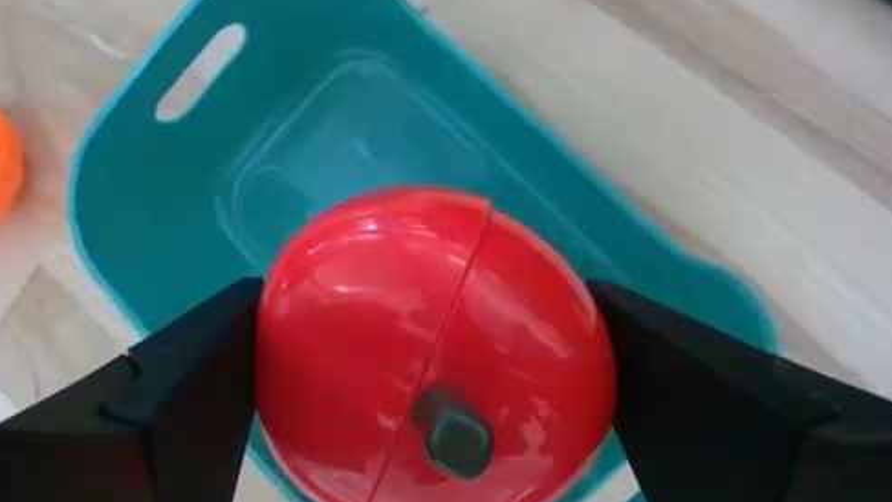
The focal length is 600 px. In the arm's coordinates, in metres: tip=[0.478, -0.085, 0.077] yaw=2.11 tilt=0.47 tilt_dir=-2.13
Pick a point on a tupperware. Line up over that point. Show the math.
Tupperware: pixel (286, 112)
Where the gripper would land: (437, 313)
Gap right in the image ≈ -0.055 m
Gap up in the image ≈ 0.055 m
Image right, in the arm's axes = (cos(yaw), sin(yaw)) = (cos(2.11), sin(2.11)) = (-0.513, 0.858)
Image up, in the arm's axes = (-sin(yaw), cos(yaw)) = (-0.858, -0.513)
Move = gap right * image right + gap up * image up = -0.055 * (-0.513, 0.858) + 0.055 * (-0.858, -0.513) = (-0.019, -0.075) m
New position = tip + move = (0.478, -0.085) + (-0.019, -0.075) = (0.459, -0.160) m
Distance to move = sqrt((-0.019)^2 + (-0.075)^2) = 0.077 m
Lined up already (within 0.02 m)? 0.077 >= 0.02, so no
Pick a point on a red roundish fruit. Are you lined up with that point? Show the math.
Red roundish fruit: pixel (433, 354)
Where the gripper would land: (437, 313)
Gap right in the image ≈ 0.005 m
Gap up in the image ≈ -0.002 m
Image right, in the arm's axes = (cos(yaw), sin(yaw)) = (cos(2.11), sin(2.11)) = (-0.513, 0.858)
Image up, in the arm's axes = (-sin(yaw), cos(yaw)) = (-0.858, -0.513)
Move = gap right * image right + gap up * image up = 0.005 * (-0.513, 0.858) + (-0.002) * (-0.858, -0.513) = (-0.001, 0.005) m
New position = tip + move = (0.478, -0.085) + (-0.001, 0.005) = (0.477, -0.080) m
Distance to move = sqrt((-0.001)^2 + 0.005^2) = 0.005 m
Lined up (within 0.02 m)? 0.005 < 0.02, so yes
